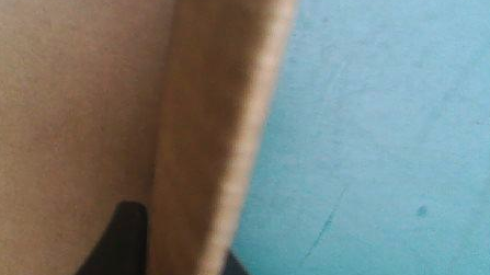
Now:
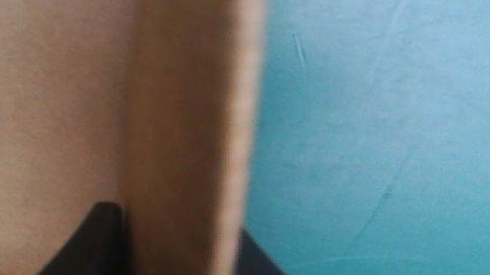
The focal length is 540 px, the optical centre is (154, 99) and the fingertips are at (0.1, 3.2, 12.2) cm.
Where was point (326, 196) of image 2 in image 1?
[281, 222]
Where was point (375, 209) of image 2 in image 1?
[319, 234]
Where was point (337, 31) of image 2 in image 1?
[290, 95]
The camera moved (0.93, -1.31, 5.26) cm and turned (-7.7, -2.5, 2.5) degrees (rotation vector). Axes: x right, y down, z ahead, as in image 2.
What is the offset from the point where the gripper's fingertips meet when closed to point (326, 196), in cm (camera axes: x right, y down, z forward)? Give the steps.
Match in image 1: (281, 222)
Lens distortion: small
With the camera's turn undone = (281, 222) rotated by (7.7, 2.5, -2.5) degrees = (307, 142)
Disparity in y = 142 - 196 = -54 px
Pixels from centre = 142 - 99 = 43 px
Depth = (focal length * move down - pixels from centre * move ahead) / disparity = (540 * (-1.31) - 43 * 5.26) / (-54) = (-707.4 - 226.18) / (-54) = -933.58 / (-54) = 17.3 cm
Right of the camera = (x - centre x) * depth / focal length = (326 - 154) * 17.3 / 540 = 5.5 cm
Down from the camera = (y - centre y) * depth / focal length = (196 - 99) * 17.3 / 540 = 3.1 cm
From the fingertips = (right, down, depth) - fingertips = (5.5, 3.1, 17.3) - (0.1, 3.2, 12.2) = (5.4, -0.1, 5.1) cm
Would the fingertips close on that exact spot? no
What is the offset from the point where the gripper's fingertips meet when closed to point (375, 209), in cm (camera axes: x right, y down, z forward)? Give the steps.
Match in image 1: (319, 234)
Lens distortion: small
With the camera's turn undone = (319, 234) rotated by (7.7, 2.5, -2.5) degrees = (345, 153)
Disparity in y = 153 - 209 = -56 px
Pixels from centre = 153 - 99 = 54 px
Depth = (focal length * move down - pixels from centre * move ahead) / disparity = (540 * (-1.31) - 54 * 5.26) / (-56) = (-707.4 - 284.04) / (-56) = -991.44 / (-56) = 17.7 cm
Right of the camera = (x - centre x) * depth / focal length = (375 - 154) * 17.7 / 540 = 7.2 cm
Down from the camera = (y - centre y) * depth / focal length = (209 - 99) * 17.7 / 540 = 3.6 cm
From the fingertips = (right, down, depth) - fingertips = (7.2, 3.6, 17.7) - (0.1, 3.2, 12.2) = (7.1, 0.4, 5.5) cm
Would the fingertips close on that exact spot? no
